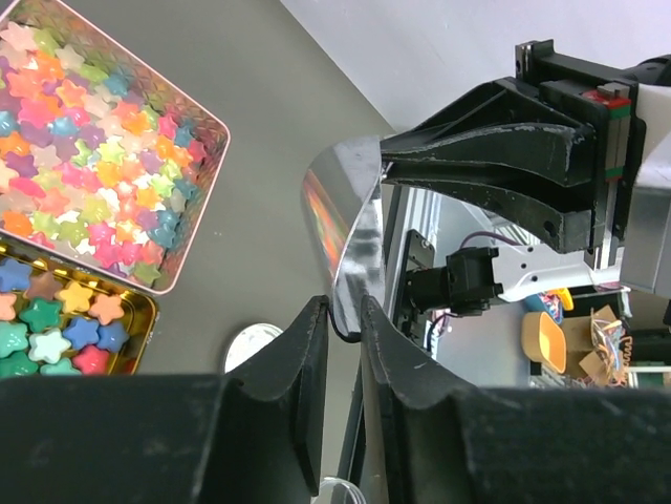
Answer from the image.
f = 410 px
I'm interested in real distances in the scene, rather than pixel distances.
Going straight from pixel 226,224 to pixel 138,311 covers 128 mm.
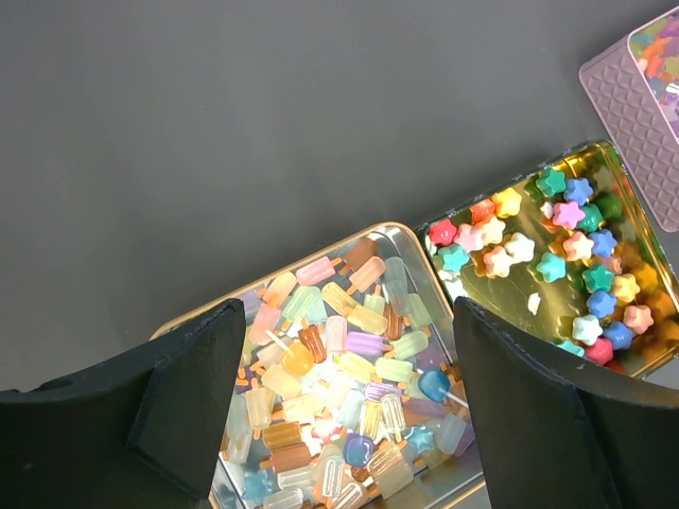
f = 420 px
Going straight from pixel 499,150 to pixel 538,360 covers 291 mm.
